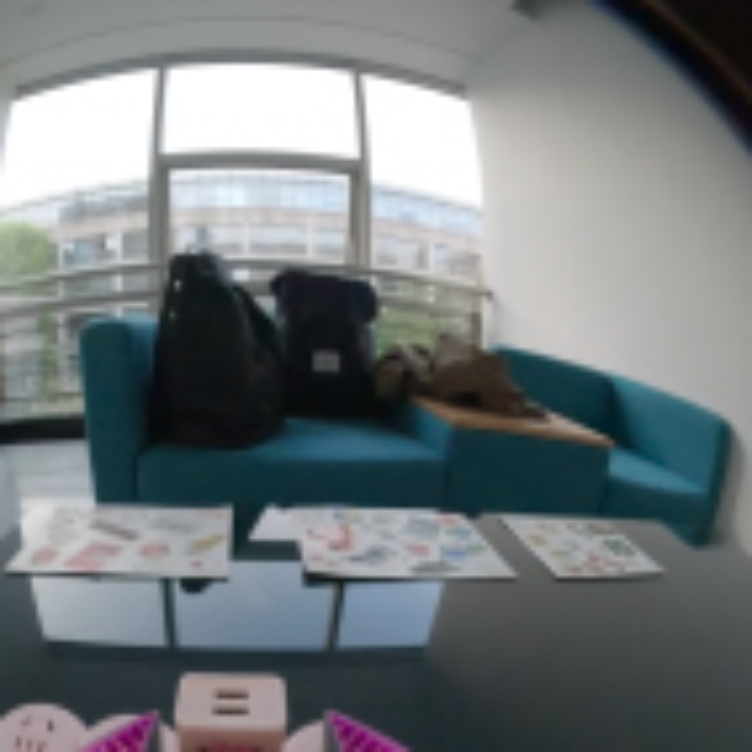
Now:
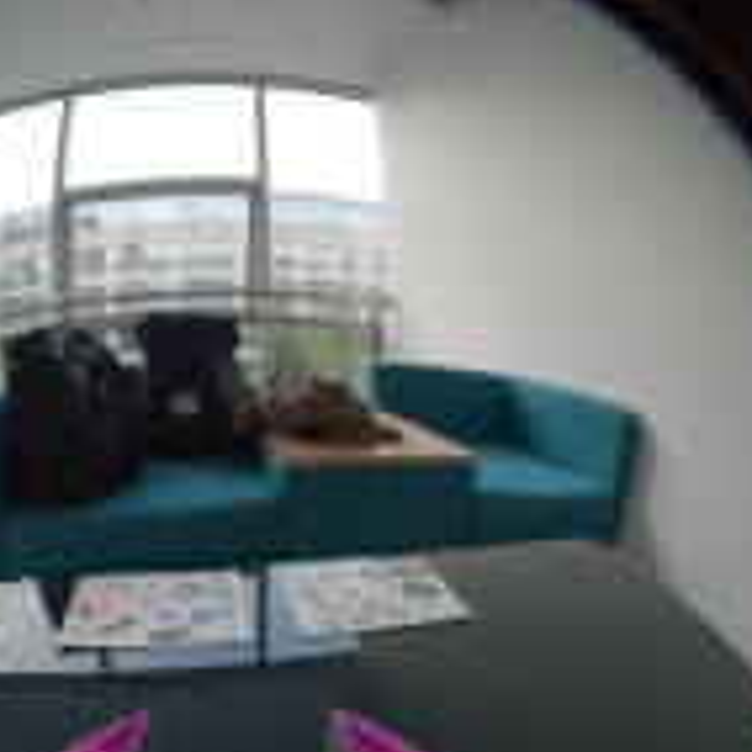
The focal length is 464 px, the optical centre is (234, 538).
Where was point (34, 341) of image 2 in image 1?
[202, 262]
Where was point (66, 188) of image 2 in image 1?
[164, 152]
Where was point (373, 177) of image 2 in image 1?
[469, 171]
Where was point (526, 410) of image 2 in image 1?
[630, 409]
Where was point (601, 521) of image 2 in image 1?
[695, 520]
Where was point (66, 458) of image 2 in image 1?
[226, 392]
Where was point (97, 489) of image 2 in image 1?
[255, 432]
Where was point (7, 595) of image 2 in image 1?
[205, 520]
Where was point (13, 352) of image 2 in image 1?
[179, 270]
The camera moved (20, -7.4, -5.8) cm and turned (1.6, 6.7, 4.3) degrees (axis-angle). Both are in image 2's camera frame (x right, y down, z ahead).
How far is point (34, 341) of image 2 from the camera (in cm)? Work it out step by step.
Same point in image 1: (202, 262)
Lens distortion: too large to triangulate
Estimated depth ≈ 73.8 cm
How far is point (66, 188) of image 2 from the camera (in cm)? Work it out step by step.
Same point in image 1: (164, 152)
Lens distortion: too large to triangulate
Estimated depth ≈ 212.8 cm
